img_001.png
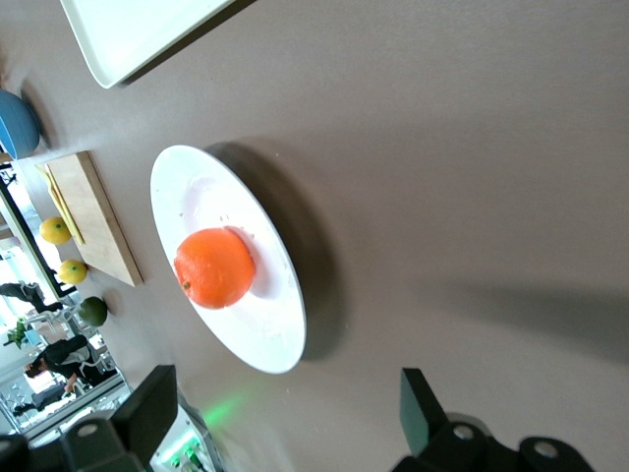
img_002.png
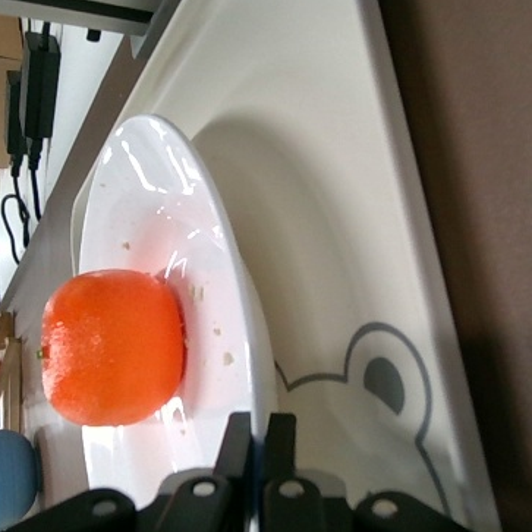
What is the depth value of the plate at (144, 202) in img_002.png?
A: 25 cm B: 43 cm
A

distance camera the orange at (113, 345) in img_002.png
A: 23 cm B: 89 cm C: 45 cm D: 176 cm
A

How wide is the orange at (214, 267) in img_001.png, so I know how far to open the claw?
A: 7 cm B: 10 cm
A

